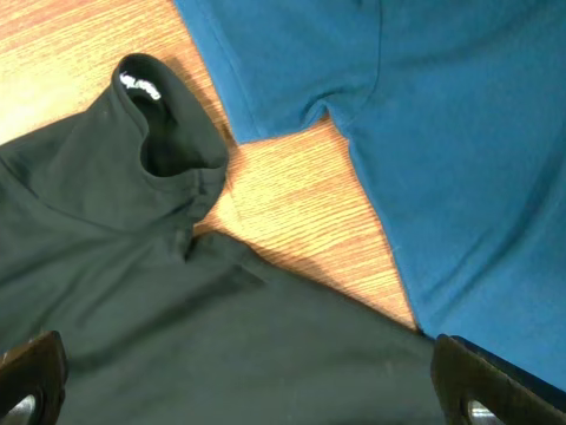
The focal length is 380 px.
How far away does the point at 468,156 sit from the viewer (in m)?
0.30

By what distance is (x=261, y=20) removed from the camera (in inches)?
11.92

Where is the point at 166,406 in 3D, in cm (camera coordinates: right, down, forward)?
(-9.4, 15.7, 30.3)

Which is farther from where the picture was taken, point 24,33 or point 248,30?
point 24,33

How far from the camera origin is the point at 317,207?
11.95 inches

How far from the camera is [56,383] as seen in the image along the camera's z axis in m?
0.09

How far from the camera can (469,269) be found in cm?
29.2

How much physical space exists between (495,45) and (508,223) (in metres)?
0.14

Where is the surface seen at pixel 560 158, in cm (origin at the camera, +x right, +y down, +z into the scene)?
(20.3, -3.9, 29.2)

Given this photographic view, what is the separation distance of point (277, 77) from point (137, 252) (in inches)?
7.15

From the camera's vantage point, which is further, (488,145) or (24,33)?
(24,33)

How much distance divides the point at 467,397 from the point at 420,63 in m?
0.28

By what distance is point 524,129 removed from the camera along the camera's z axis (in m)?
0.29

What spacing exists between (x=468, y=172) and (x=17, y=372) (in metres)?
0.30

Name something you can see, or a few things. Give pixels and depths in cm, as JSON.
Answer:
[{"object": "royal blue garment", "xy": [473, 130], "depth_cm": 29.8}]

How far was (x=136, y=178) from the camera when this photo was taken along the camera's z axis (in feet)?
1.03

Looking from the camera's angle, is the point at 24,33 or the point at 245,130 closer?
the point at 245,130

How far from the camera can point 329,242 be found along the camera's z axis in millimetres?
302
